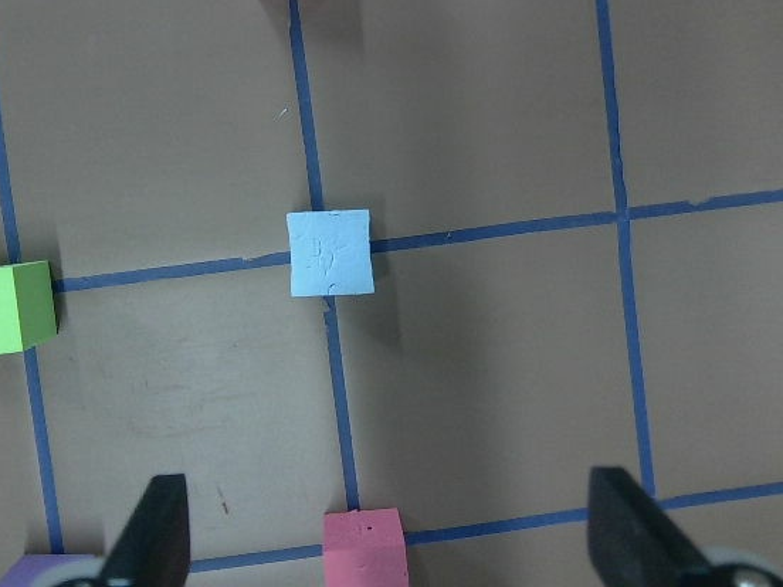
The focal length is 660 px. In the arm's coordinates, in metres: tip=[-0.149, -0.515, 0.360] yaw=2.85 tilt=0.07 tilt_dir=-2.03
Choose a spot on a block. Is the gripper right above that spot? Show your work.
Block: pixel (331, 240)
Where the gripper would land: (344, 304)
Gap right in the image ≈ -0.010 m
Gap up in the image ≈ 0.052 m
Image right, in the arm's axes = (cos(yaw), sin(yaw)) = (cos(2.85), sin(2.85)) = (-0.958, 0.287)
Image up, in the arm's axes = (-sin(yaw), cos(yaw)) = (-0.287, -0.958)
Move = gap right * image right + gap up * image up = -0.010 * (-0.958, 0.287) + 0.052 * (-0.287, -0.958) = (-0.005, -0.053) m
New position = tip + move = (-0.149, -0.515) + (-0.005, -0.053) = (-0.154, -0.568) m
Length of the move = sqrt((-0.005)^2 + (-0.053)^2) = 0.053 m
Lined up (within 0.02 m)? 0.053 >= 0.02, so no
